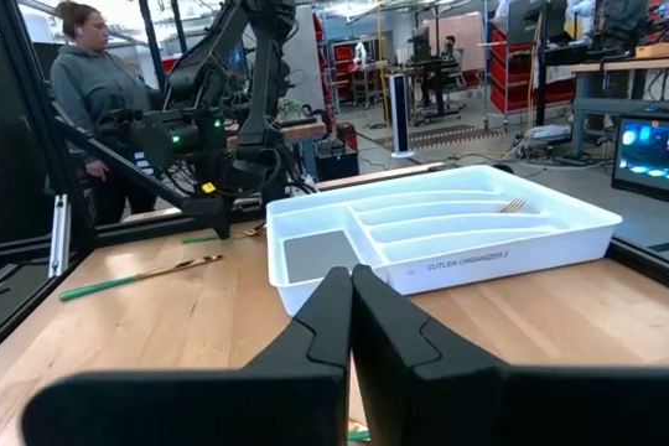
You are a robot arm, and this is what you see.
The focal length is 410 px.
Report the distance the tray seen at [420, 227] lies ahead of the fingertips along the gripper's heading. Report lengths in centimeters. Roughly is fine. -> 40
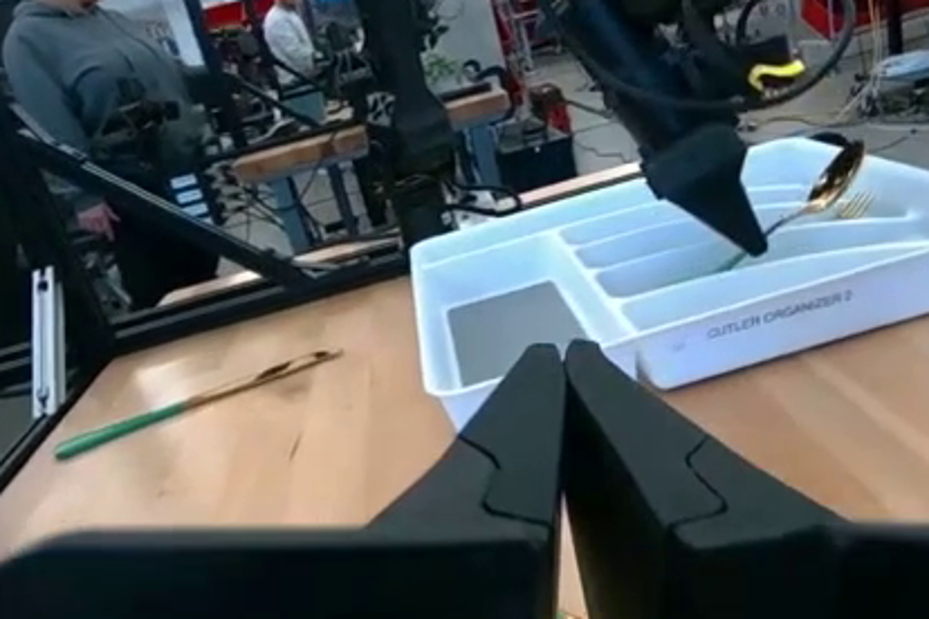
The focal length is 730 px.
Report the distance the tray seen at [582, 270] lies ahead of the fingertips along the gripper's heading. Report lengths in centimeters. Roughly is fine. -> 39
